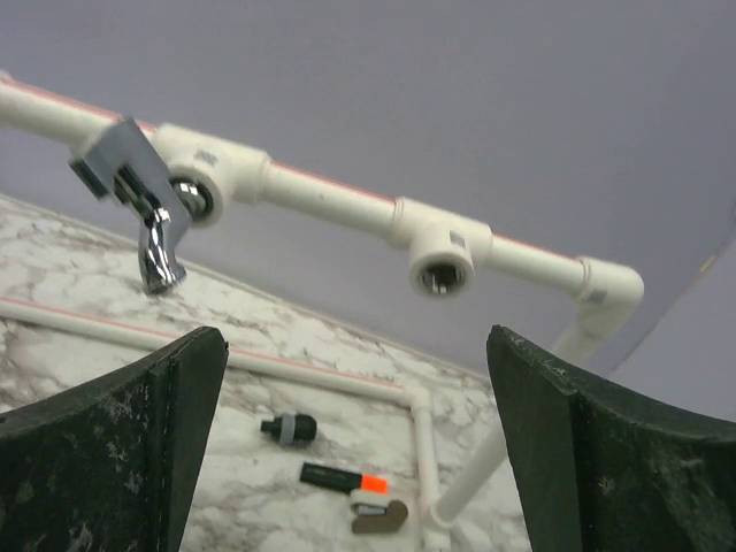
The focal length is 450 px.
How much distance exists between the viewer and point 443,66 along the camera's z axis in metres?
0.539

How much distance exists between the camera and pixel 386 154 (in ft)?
2.014

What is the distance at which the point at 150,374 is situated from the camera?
0.331 ft

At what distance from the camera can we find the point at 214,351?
139mm

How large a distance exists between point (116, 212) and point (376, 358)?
50.2cm

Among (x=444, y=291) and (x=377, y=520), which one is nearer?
(x=444, y=291)

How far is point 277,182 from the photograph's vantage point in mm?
262

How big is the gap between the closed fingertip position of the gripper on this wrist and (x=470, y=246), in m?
0.145

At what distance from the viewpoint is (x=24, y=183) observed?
0.762 meters

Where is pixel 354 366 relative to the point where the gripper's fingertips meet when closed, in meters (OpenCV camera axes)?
(-0.021, 0.117, 0.559)

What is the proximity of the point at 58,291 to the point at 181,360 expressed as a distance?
2.153ft

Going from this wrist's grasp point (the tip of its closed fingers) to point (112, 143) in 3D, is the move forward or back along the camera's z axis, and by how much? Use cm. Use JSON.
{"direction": "forward", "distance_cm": 3.2}

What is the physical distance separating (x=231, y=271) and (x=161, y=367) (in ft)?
2.298

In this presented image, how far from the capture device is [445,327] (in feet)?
2.474

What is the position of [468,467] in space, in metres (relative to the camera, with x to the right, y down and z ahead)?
(0.098, 0.191, 0.455)

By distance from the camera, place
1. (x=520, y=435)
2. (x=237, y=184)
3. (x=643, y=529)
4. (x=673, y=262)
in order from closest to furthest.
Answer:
(x=643, y=529) < (x=520, y=435) < (x=237, y=184) < (x=673, y=262)

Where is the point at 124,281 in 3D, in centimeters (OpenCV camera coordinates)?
(-38.3, 0.3, 69.5)

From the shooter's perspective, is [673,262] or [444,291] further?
[673,262]

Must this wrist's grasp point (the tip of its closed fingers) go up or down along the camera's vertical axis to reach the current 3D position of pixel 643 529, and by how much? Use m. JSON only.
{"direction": "down", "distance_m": 0.018}

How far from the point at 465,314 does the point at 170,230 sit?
58.9 centimetres

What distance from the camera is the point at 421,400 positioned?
0.653 meters

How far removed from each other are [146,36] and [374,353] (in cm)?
55.9

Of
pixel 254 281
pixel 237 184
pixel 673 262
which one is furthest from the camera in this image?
pixel 254 281

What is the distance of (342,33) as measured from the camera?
0.541 m

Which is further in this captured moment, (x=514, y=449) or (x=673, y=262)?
(x=673, y=262)

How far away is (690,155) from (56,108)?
643 millimetres

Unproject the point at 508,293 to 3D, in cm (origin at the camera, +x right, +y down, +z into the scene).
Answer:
(21.2, 2.2, 69.8)
